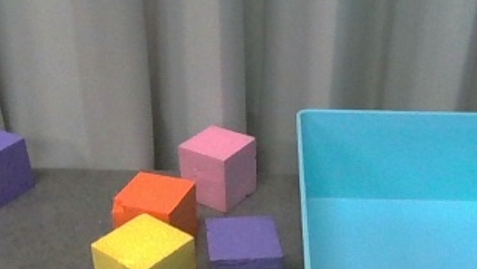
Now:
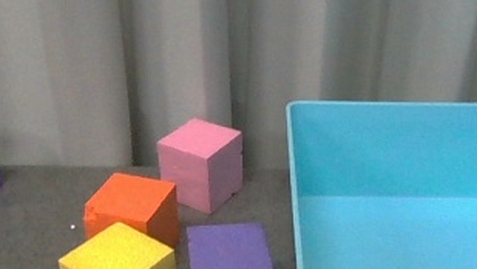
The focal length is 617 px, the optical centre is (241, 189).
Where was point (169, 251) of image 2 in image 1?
[189, 238]
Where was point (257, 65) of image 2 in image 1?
[270, 77]
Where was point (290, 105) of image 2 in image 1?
[301, 113]
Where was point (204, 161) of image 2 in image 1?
[221, 163]
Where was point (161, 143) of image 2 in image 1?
[181, 146]
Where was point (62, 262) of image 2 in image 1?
[94, 246]
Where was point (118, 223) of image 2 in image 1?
[143, 214]
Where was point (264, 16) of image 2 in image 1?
[278, 32]
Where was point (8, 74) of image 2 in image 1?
[43, 83]
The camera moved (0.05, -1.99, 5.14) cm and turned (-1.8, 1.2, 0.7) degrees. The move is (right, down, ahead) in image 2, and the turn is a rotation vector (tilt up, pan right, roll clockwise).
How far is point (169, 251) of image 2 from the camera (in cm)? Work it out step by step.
Same point in image 1: (189, 238)
Lens distortion: small
Without the rotation = (189, 238) rotated by (1.8, -1.2, -0.7) degrees = (177, 219)
Disparity in y = 219 - 251 = -32 px
Pixels from centre = 219 - 189 = 30 px
Depth = (focal length * move down - pixels from centre * move ahead) / disparity = (617 * (-1.99) - 30 * 5.14) / (-32) = (-1227.83 - 154.2) / (-32) = -1382.03 / (-32) = 43.2 cm
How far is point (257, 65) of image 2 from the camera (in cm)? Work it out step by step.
Same point in image 1: (270, 77)
Lens distortion: small
Without the rotation = (270, 77) rotated by (1.8, -1.2, -0.7) degrees = (256, 57)
Disparity in y = 57 - 65 = -8 px, too small to triangulate
Depth: about 65.4 cm
